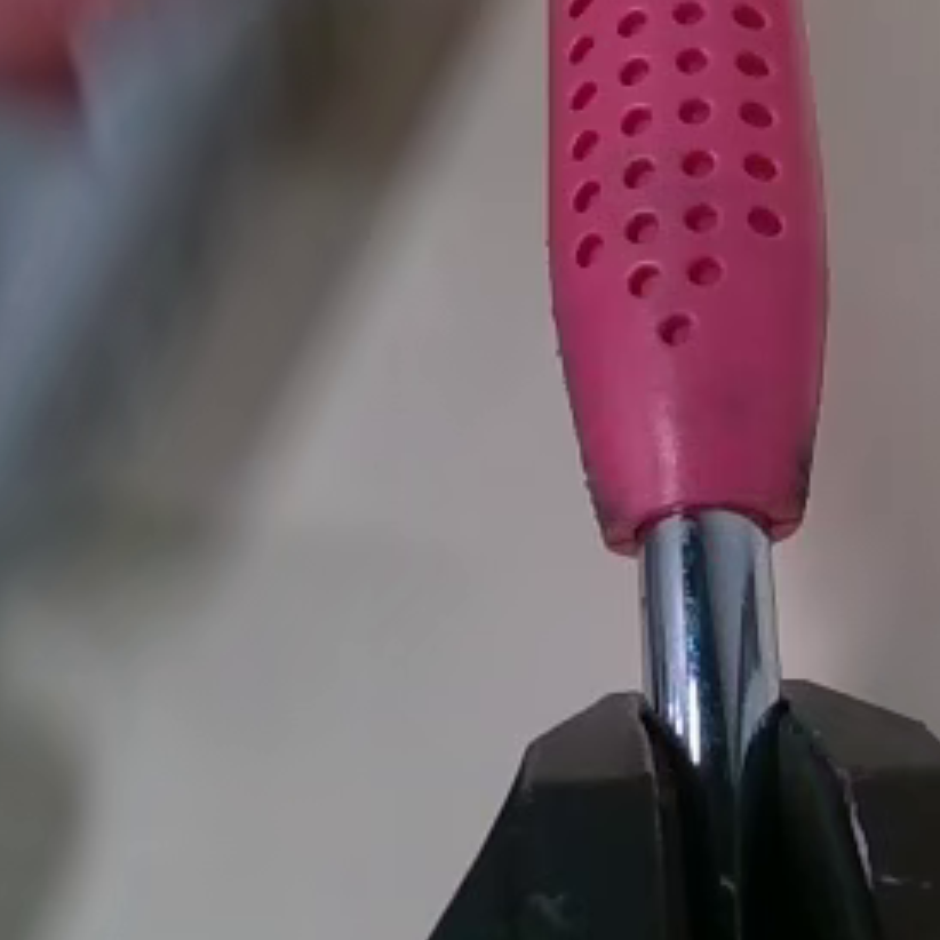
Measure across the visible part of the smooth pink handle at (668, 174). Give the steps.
True size ≈ 2.1 cm
Edges: (550, 174), (818, 174)
Apparent size = 818 − 550 = 268 px
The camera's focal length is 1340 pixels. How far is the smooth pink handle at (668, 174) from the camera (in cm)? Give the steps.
Depth = focal length × true size ÷ apparent size = 1340 × 2.1 ÷ 268 = 10.5 cm
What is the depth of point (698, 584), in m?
0.093
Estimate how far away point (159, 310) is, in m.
0.133
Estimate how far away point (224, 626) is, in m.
0.130
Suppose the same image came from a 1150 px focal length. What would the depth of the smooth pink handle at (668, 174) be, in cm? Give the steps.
Depth = focal length × true size ÷ apparent size = 1150 × 2.1 ÷ 268 = 9.0 cm
